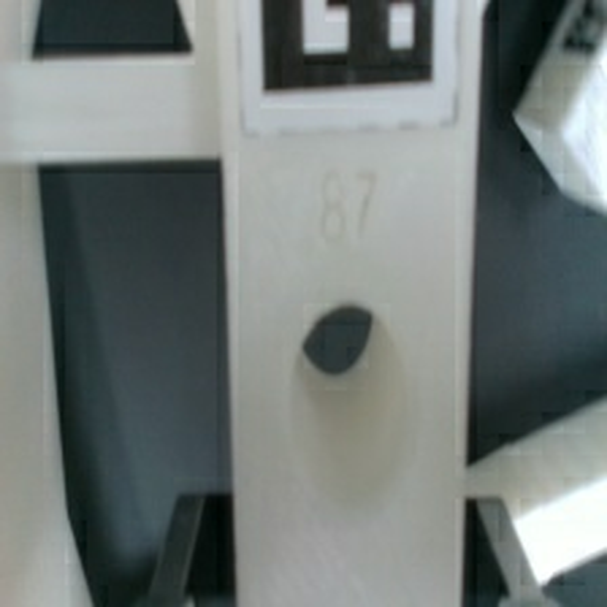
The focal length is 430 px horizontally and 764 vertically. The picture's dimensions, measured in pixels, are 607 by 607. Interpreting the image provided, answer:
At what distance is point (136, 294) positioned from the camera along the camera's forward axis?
183mm

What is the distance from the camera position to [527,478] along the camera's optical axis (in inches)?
7.16

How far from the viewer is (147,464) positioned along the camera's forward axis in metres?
0.196

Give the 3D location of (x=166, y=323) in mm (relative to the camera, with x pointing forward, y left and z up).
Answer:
(186, 61, -6)

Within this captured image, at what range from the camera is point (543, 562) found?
0.587 feet

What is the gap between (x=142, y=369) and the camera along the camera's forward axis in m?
0.189

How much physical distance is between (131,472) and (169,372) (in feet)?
0.109

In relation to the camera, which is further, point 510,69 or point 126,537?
point 126,537

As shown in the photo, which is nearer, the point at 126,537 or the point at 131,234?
the point at 131,234

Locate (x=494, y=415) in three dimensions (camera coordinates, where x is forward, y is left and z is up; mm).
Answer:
(198, -86, -30)

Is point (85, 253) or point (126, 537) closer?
point (85, 253)

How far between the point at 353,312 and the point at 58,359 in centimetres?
12.9

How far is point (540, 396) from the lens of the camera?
197mm

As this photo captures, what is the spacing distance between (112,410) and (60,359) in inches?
0.97

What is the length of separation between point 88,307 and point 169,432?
0.150 ft

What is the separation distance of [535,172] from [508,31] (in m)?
0.035

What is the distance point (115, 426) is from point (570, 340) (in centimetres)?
20.5

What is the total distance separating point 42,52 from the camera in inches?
6.58

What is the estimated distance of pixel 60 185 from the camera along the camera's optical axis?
0.574ft

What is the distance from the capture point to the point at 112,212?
0.177m

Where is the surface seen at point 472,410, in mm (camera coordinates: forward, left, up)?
(197, -76, -29)
